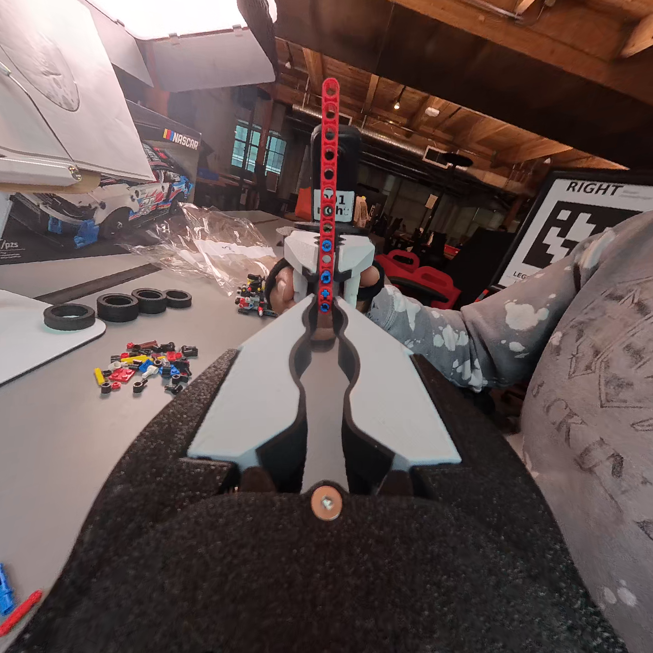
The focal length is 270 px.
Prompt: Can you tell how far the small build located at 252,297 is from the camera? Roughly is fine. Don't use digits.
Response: four hundred ninety-one millimetres

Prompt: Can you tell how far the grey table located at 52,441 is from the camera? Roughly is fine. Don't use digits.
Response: two hundred millimetres

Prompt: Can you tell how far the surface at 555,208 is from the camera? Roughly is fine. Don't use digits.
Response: six hundred forty-four millimetres

